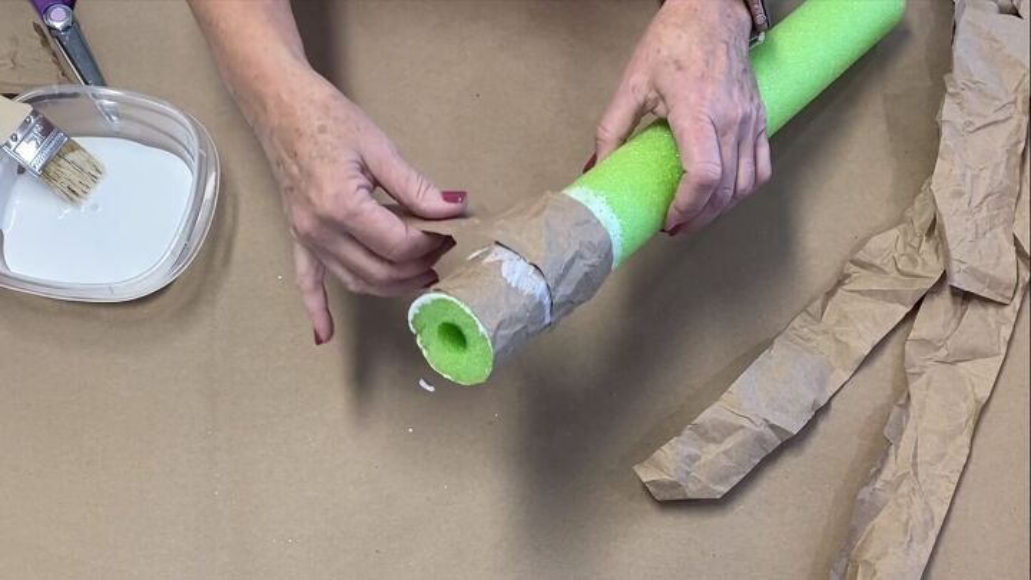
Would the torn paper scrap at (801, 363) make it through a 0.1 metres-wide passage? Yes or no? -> yes
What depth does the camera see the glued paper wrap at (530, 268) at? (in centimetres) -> 87.2 centimetres.
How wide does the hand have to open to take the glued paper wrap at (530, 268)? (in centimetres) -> Approximately 6.9 centimetres.
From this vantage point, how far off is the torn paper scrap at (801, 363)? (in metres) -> Approximately 1.101 metres.
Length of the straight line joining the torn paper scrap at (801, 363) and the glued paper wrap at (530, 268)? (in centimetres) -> It's about 31.1 centimetres.
